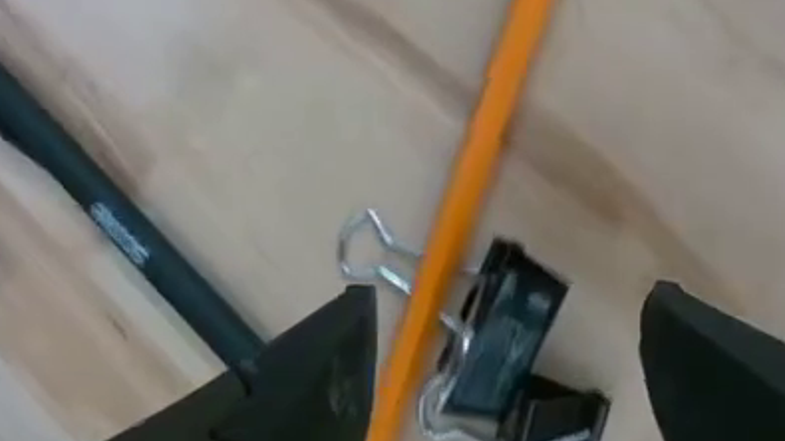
- from the fingertips, is the orange pencil at (x=493, y=134) under 2.3 inches away
A) No
B) Yes
- B)
- fingertips to the thin black pen at (x=106, y=213), forward component along the tool axis only?
A) 0.8 inches
B) 1.3 inches
C) 0.5 inches
D) 2.2 inches
- D)
- Relative to where the hand is now, is the thin black pen at (x=106, y=213) left or right?
A) left
B) right
- A)
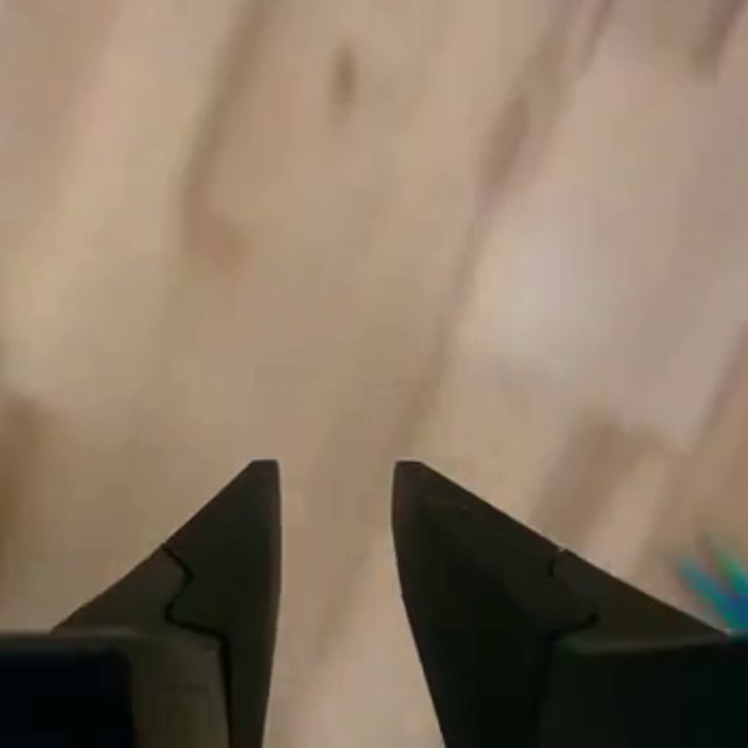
- from the fingertips, is the blue blades at (x=727, y=582) under 4 inches away
A) Yes
B) No
- B)
